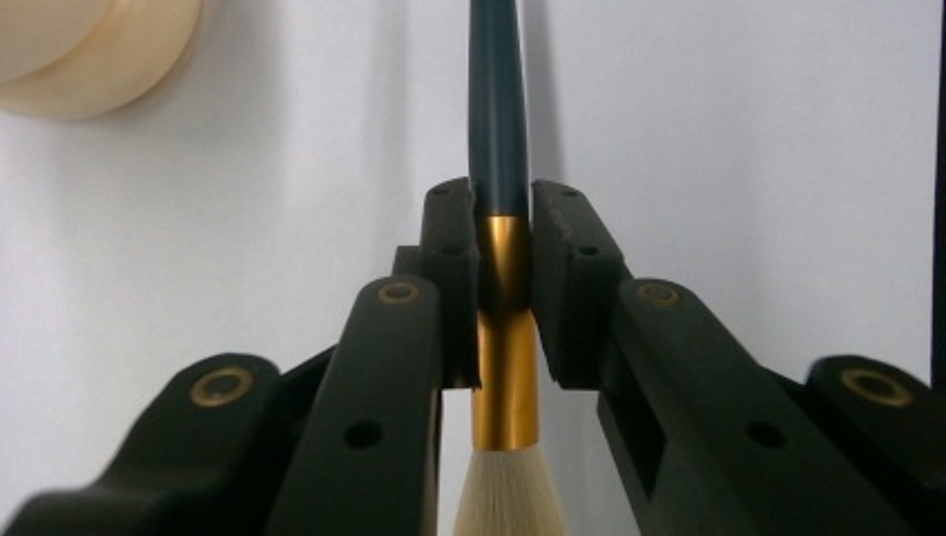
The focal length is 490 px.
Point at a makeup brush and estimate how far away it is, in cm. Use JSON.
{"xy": [503, 445], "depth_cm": 10.1}
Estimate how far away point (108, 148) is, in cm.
18.1
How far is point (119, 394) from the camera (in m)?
0.18
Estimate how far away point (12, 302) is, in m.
0.18
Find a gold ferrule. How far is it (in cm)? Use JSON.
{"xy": [507, 396], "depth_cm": 10.1}
